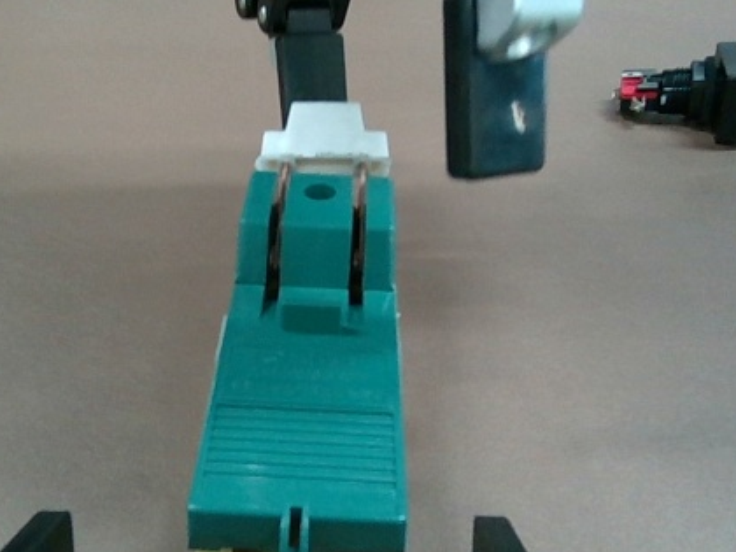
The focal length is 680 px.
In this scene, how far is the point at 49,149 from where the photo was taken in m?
0.30

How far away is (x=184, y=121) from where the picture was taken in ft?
1.07

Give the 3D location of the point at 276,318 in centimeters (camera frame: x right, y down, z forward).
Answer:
(-2.4, 1.1, 17.1)

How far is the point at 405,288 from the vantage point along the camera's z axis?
236 millimetres

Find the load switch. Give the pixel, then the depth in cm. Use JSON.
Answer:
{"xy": [304, 398], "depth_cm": 15.1}

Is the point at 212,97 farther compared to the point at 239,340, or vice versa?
the point at 212,97

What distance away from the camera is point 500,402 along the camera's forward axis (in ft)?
0.65

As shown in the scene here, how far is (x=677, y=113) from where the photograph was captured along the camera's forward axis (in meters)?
0.35

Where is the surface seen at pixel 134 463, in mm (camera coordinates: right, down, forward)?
(-60, 48, 169)

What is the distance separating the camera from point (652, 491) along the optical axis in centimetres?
17.5

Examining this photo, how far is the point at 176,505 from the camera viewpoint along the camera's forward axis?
16.1cm

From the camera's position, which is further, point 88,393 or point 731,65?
point 731,65

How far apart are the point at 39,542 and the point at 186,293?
0.11m

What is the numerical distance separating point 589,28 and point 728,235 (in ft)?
0.80

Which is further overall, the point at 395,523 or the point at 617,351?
the point at 617,351

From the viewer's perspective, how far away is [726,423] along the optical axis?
19.6cm

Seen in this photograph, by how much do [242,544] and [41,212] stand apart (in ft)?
0.59
